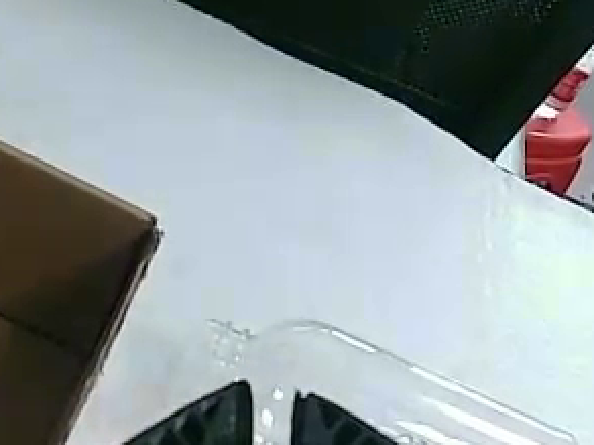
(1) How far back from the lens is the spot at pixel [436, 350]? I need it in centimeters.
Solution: 33.9 cm
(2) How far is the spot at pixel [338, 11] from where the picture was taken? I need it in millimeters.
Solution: 596 mm
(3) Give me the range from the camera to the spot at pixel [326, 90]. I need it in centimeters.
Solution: 44.0 cm
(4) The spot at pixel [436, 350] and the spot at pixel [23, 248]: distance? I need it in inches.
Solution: 6.4 in
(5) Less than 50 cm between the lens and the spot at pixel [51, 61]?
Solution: yes
